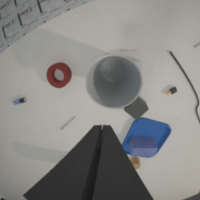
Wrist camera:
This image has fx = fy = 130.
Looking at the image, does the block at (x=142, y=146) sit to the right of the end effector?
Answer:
yes
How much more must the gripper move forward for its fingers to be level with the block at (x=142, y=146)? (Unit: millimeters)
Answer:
174
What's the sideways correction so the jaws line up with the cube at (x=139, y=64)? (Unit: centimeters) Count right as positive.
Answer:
+6.5
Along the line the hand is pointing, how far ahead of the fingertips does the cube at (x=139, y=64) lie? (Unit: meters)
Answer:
0.196
